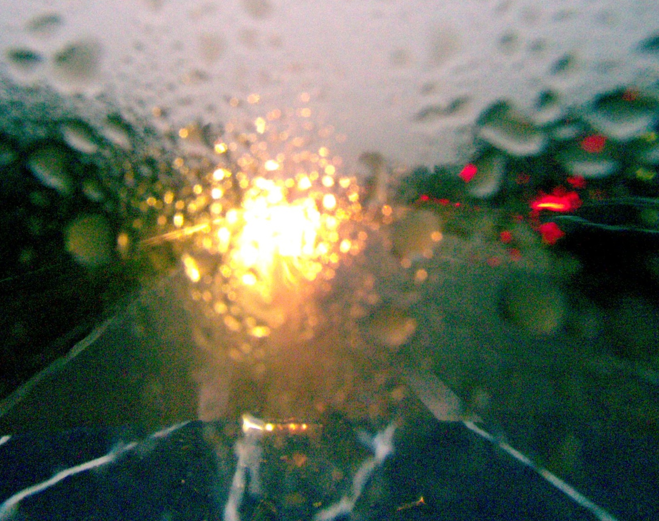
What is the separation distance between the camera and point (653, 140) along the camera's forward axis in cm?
4166

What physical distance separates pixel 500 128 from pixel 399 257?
61597mm

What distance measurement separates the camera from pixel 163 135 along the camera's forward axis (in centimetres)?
5005

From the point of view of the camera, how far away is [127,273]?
962cm

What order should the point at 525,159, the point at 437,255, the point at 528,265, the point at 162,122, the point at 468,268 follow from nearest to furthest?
the point at 528,265, the point at 468,268, the point at 437,255, the point at 162,122, the point at 525,159

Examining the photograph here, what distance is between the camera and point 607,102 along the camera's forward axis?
4818 cm

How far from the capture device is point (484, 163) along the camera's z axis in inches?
2691

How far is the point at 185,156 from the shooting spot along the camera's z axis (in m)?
53.9

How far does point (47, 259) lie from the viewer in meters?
16.8

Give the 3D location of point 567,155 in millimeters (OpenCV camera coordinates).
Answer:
(29976, -13983, 59365)

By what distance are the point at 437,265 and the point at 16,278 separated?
14.3 metres

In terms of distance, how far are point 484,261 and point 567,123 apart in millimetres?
59175

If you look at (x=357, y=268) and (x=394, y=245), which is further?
(x=394, y=245)

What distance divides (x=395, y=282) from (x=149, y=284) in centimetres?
537

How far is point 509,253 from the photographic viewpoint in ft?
36.6

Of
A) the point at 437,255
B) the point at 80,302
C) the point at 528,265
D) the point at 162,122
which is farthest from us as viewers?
the point at 162,122

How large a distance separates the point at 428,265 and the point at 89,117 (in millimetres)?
17683

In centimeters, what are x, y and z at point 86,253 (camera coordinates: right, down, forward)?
(-1244, -29, 1946)

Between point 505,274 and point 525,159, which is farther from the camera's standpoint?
point 525,159

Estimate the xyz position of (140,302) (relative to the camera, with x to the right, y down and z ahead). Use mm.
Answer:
(-3576, 800, 7431)

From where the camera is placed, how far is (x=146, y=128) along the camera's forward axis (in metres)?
44.4

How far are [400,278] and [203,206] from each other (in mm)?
50029
